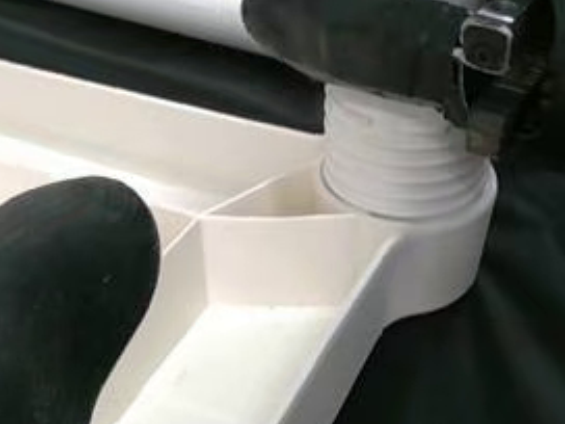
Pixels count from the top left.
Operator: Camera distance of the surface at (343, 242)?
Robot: 250 millimeters
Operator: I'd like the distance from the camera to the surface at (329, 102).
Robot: 250 millimeters
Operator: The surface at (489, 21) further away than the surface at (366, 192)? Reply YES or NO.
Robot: NO
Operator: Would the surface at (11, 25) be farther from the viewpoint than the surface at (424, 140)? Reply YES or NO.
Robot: YES
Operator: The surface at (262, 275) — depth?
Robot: 256 millimeters
